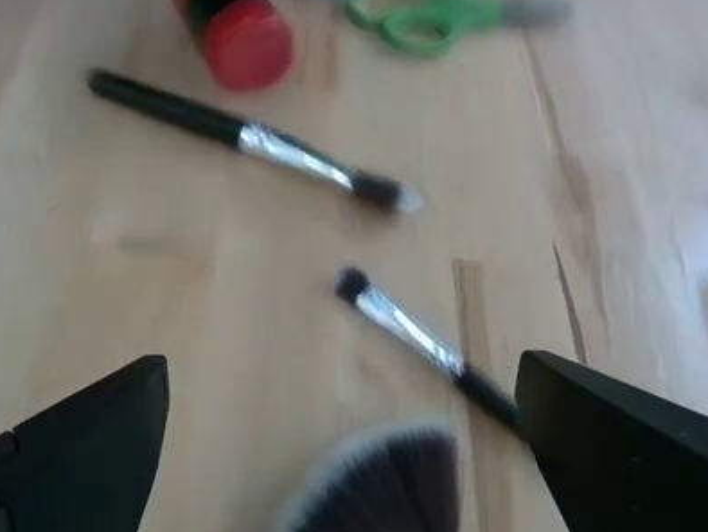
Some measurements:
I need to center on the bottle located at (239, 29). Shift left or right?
The bottle located at (239, 29)? left.
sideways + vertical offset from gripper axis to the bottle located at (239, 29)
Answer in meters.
Move 0.035m left and 0.068m up.
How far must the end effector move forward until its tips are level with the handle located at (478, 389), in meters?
Looks like 0.072m.
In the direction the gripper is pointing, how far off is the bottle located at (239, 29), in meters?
Roughly 0.144m ahead of the tips.
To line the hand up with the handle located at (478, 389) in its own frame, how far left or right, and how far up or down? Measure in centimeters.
Move the gripper 4.7cm right and 4.4cm down.
